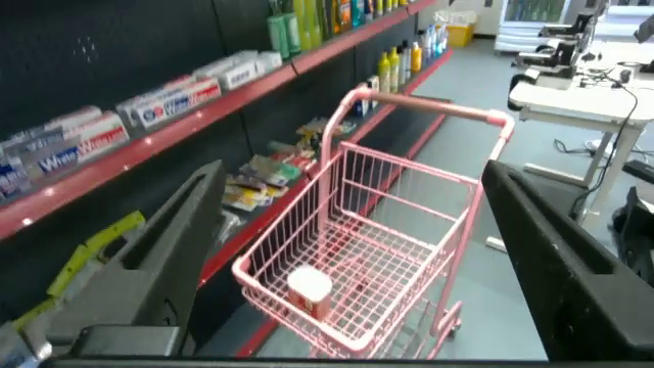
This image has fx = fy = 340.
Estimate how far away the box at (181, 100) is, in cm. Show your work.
Real size ≈ 22.5 cm
Edges: (132, 121), (218, 85)
Apparent size = √((218 − 132)² + (121 − 85)²) = 93 px
Distance from the camera = focal length × real size / apparent size = 340 × 22.5 / 93 = 82.3 cm
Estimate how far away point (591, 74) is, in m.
1.15
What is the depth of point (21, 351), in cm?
77.1
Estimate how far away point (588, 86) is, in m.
1.11
